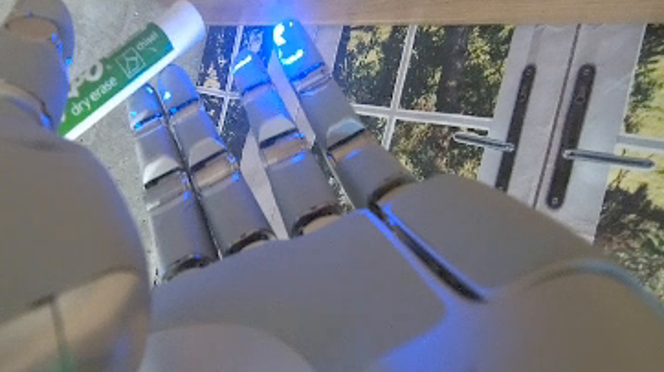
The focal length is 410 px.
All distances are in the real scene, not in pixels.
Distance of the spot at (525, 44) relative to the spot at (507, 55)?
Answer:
18 millimetres.
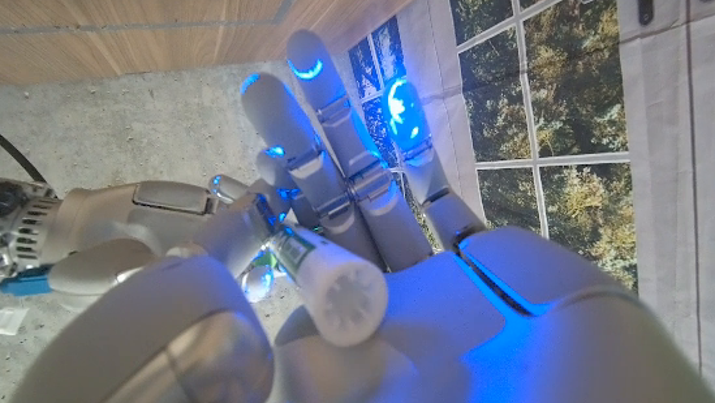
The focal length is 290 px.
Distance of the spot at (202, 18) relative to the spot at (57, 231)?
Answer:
370 millimetres.
